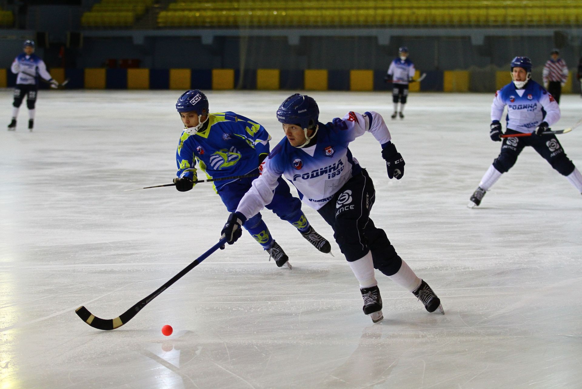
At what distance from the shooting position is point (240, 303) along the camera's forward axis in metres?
7.13

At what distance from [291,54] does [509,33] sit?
10026 millimetres

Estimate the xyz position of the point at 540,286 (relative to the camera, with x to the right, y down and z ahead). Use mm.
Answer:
(1389, 512, 7625)

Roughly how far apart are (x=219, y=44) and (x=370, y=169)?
42.1 meters

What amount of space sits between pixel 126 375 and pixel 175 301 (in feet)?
6.18

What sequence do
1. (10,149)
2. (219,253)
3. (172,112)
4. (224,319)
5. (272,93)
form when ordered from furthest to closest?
(272,93)
(172,112)
(10,149)
(219,253)
(224,319)

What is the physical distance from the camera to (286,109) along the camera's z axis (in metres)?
6.18

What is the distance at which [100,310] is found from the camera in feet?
22.6

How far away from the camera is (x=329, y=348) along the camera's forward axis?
589 centimetres

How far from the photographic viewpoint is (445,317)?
668 centimetres

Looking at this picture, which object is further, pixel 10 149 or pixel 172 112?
pixel 172 112

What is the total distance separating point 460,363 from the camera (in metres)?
5.52

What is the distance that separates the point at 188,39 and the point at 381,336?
5281 cm

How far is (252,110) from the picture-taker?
32500 mm

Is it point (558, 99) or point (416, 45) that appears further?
point (416, 45)

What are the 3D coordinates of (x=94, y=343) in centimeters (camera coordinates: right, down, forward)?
(-86, 65, 600)

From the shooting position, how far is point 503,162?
1215 centimetres

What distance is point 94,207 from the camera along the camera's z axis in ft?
39.5

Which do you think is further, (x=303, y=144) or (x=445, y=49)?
(x=445, y=49)

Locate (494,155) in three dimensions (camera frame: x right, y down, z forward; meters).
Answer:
(2.78, -0.54, 18.70)

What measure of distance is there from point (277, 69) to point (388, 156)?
160 feet

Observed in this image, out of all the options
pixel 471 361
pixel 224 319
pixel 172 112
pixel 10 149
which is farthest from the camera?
pixel 172 112

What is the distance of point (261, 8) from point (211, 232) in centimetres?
4634
